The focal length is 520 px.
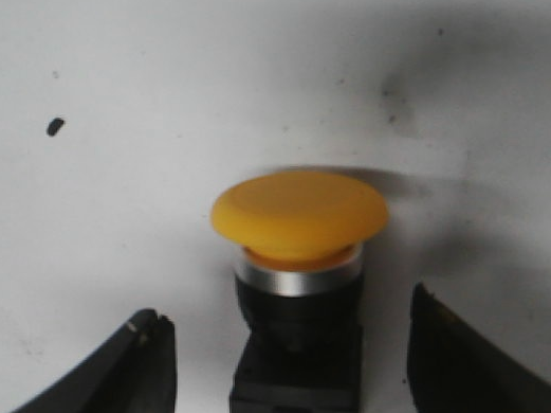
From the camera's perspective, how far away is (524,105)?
124mm

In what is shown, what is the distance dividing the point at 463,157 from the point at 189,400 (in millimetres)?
107

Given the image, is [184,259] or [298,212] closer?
[298,212]

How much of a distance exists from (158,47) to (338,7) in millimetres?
48

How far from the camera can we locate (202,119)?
13.9 centimetres

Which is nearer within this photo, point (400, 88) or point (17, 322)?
point (400, 88)

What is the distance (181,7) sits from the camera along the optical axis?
13.3cm

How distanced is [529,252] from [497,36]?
5.3cm

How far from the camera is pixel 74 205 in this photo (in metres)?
0.152

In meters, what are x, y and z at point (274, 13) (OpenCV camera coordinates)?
(0.000, -0.048, 0.130)

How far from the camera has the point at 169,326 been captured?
11.4 centimetres

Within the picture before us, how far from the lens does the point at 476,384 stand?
0.081 meters

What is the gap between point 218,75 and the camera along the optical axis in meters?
0.136

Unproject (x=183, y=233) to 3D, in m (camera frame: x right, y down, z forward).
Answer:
(-0.026, 0.008, 0.148)

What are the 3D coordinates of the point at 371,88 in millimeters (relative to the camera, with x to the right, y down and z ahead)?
(24, -29, 130)

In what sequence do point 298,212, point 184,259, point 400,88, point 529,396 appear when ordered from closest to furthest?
point 529,396, point 298,212, point 400,88, point 184,259

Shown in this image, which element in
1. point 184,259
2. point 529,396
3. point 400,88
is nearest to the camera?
point 529,396

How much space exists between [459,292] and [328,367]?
0.146ft

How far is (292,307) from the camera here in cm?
10.9

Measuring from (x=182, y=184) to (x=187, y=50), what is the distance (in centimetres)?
3.6

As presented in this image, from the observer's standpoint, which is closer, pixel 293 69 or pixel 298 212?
pixel 298 212

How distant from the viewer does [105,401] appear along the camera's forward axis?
0.262ft

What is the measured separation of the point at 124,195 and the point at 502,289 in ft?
0.346
